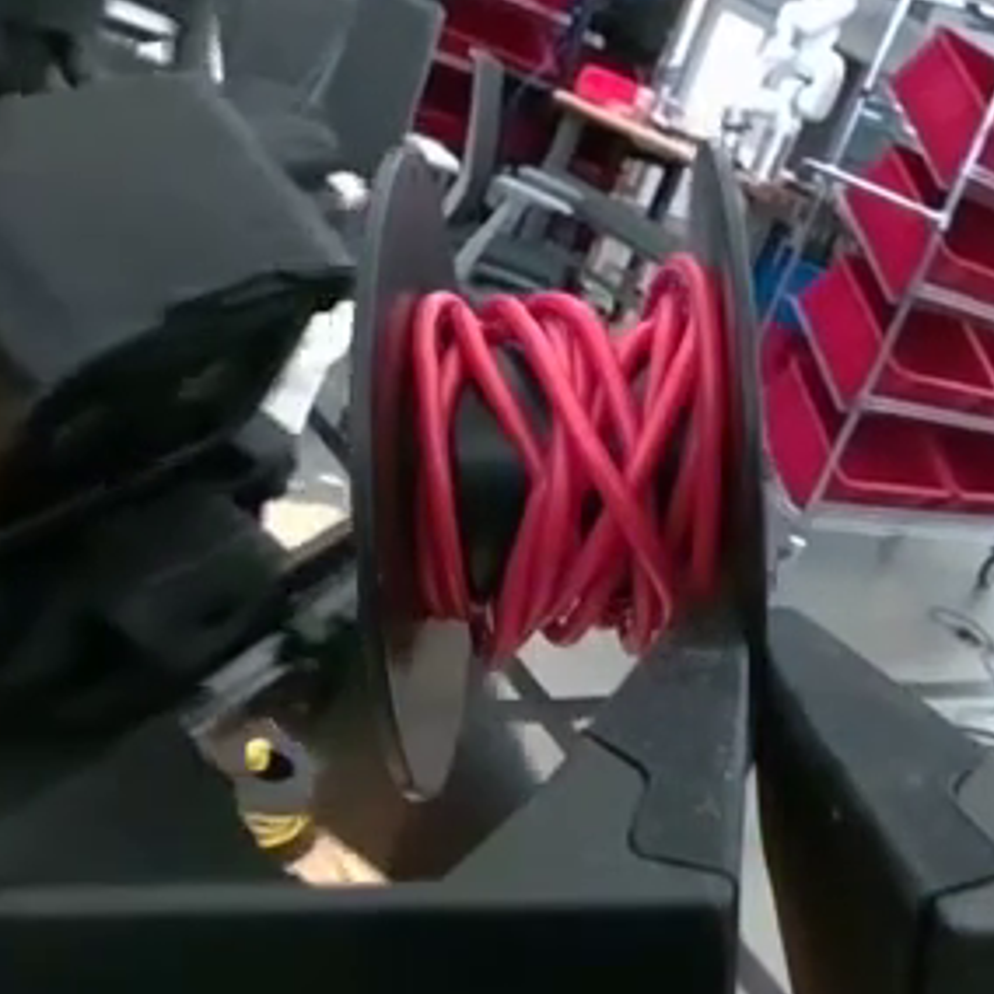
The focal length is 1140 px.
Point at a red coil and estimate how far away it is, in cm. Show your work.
Location: (617, 547)
Edge pixels: (421, 460), (722, 460)
Apparent size = 722 − 421 = 301 px
Actual size ≈ 3.0 cm
Distance = focal length × actual size / apparent size = 1140 × 3.0 / 301 = 11.4 cm
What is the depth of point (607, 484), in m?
0.113
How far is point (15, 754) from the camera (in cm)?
14.7
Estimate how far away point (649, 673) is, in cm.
8.6
